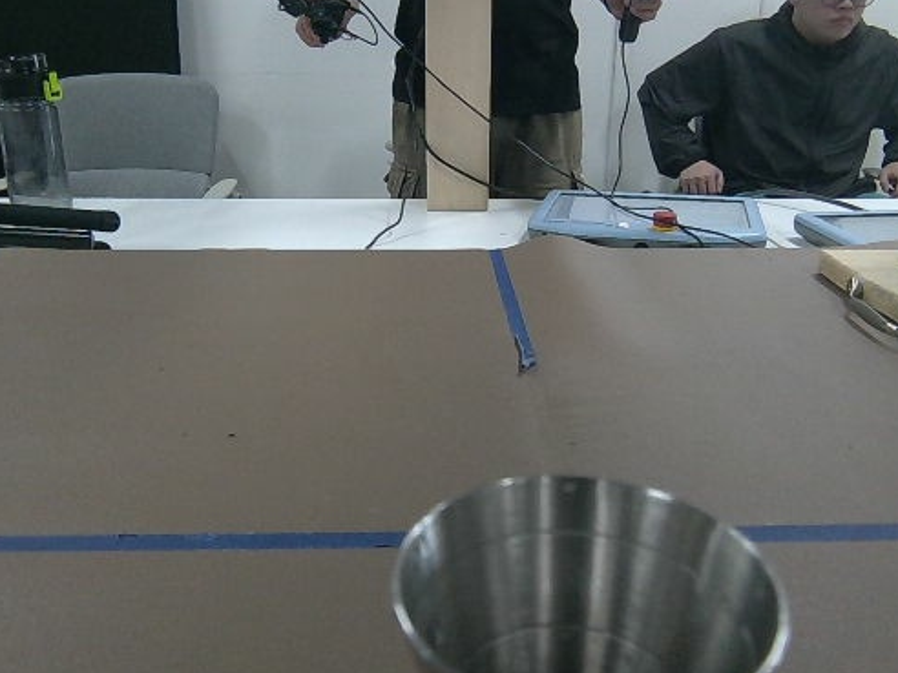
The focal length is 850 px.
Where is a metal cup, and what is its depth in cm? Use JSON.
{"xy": [572, 606], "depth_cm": 15.9}
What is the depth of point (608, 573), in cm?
15.7
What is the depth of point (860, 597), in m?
0.28
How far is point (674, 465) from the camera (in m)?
0.36
